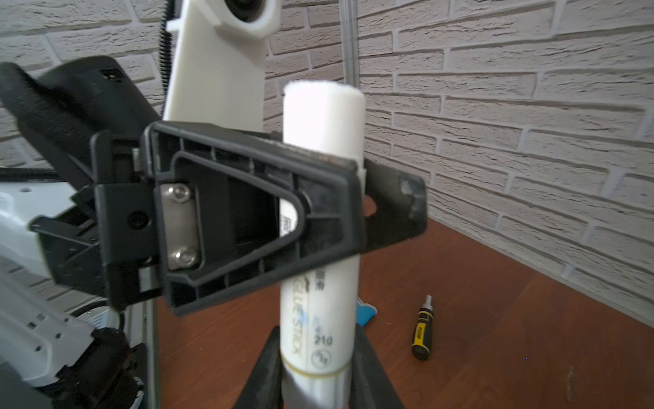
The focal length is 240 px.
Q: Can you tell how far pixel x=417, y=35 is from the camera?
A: That's 57.2 centimeters.
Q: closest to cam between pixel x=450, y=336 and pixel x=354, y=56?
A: It looks like pixel x=450, y=336 is nearer.
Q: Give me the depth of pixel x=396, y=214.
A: Around 6.9 centimeters.
